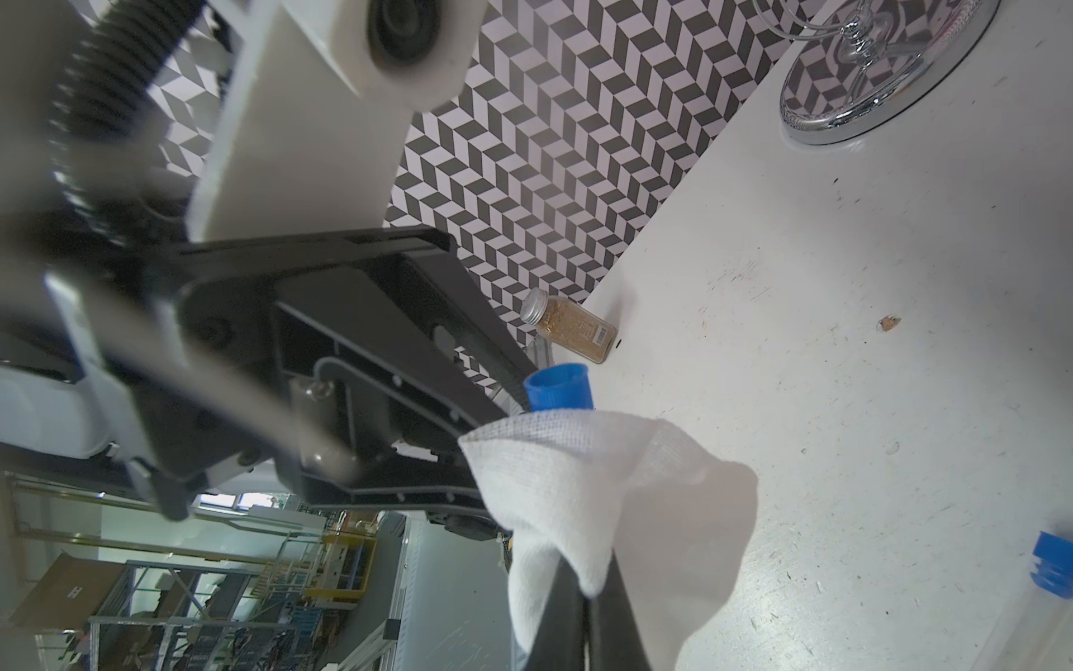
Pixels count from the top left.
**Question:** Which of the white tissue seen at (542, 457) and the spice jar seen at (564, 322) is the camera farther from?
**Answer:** The spice jar.

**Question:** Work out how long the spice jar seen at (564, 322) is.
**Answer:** 4.7 in.

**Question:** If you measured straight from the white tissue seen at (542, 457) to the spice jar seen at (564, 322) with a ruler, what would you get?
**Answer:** 14.1 in.

